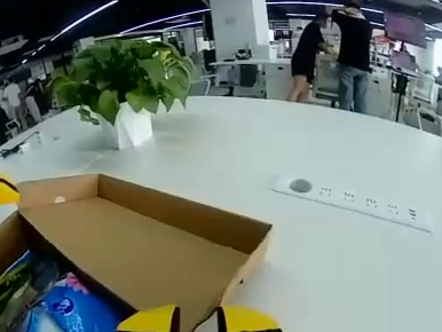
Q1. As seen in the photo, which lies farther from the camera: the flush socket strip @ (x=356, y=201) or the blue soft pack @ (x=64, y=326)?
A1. The flush socket strip

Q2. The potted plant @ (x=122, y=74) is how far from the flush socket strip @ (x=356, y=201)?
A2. 545 mm

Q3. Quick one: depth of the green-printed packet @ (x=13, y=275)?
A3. 205 mm

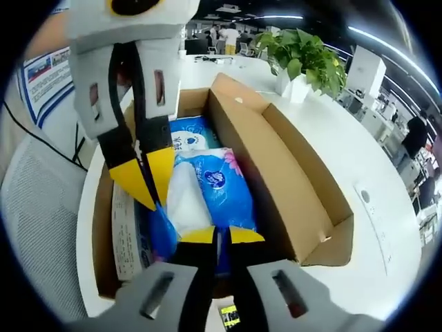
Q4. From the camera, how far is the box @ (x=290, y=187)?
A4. 149 mm

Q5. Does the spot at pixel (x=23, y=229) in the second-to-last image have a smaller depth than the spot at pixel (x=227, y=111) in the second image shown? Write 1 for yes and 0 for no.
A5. 0

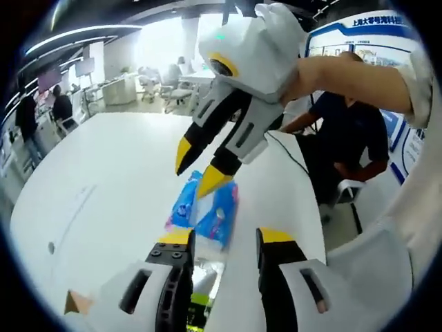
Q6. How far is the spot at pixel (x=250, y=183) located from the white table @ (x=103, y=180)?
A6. 387 mm

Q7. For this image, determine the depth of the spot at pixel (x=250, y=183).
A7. 338 mm

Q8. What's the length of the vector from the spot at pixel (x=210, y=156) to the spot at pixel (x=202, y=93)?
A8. 2014 mm

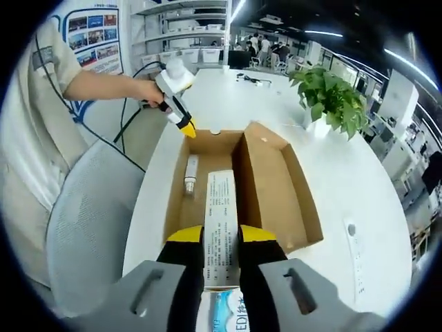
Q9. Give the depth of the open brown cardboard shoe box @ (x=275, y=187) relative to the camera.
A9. 301 mm

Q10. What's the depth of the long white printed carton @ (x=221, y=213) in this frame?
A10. 120 mm

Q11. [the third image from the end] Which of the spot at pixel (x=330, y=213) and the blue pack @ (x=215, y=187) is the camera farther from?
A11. The spot at pixel (x=330, y=213)

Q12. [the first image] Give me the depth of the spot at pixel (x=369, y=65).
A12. 2096 mm

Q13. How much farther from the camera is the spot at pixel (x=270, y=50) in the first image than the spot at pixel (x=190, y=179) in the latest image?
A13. 3080 mm

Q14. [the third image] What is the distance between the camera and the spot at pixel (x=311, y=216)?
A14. 274 mm

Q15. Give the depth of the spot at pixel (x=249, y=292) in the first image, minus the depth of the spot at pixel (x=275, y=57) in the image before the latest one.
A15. 152 mm

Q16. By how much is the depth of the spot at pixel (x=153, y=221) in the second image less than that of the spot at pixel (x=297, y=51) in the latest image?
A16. 3890 mm

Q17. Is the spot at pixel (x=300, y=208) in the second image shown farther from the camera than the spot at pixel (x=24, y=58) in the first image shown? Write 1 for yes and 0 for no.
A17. 0

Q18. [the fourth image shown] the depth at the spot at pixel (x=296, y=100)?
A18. 843 mm

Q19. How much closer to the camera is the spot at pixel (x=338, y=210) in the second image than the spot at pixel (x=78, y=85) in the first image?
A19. 321 mm

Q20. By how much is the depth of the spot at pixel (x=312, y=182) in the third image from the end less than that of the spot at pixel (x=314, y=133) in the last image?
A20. 330 mm

